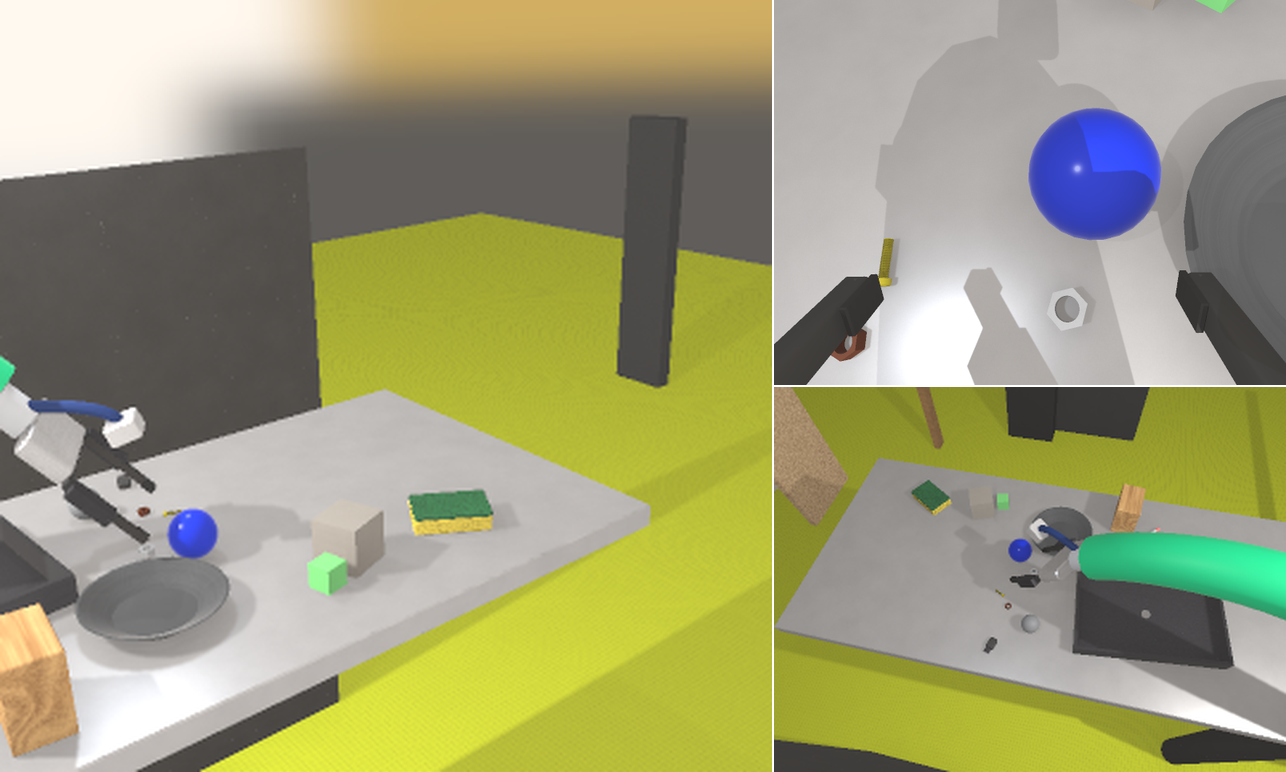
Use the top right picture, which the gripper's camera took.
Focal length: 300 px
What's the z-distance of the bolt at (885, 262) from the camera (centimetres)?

The range from the camera to the bolt at (885, 262) is 15.6 centimetres.

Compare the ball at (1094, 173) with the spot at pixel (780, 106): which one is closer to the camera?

Measured from the camera, the closer of the ball at (1094, 173) and the spot at pixel (780, 106) is the ball at (1094, 173).

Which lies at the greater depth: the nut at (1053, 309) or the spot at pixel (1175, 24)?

Looking at the nut at (1053, 309) and the spot at pixel (1175, 24), the one further back is the spot at pixel (1175, 24).

